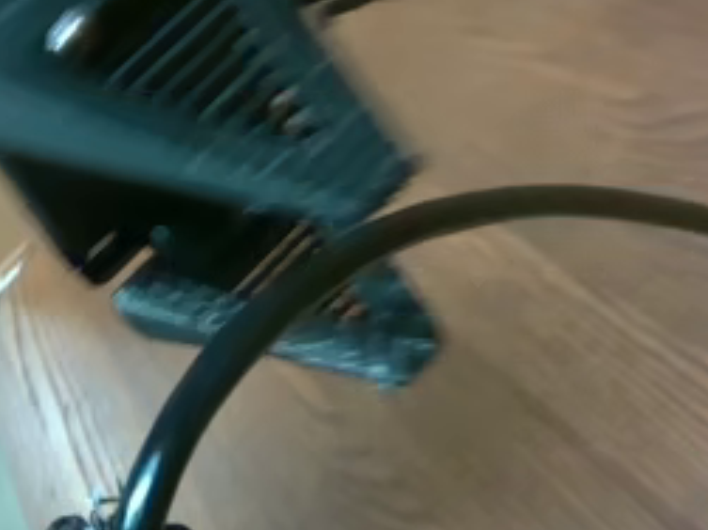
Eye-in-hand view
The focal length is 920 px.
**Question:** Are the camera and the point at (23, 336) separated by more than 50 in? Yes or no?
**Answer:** no

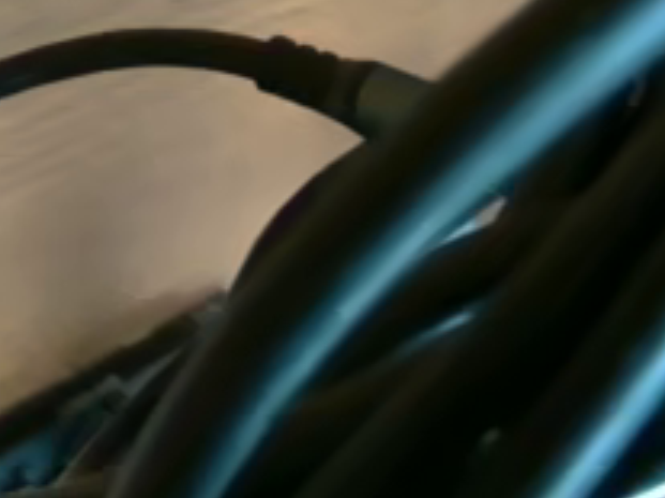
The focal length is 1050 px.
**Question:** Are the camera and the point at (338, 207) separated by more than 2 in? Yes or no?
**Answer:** yes

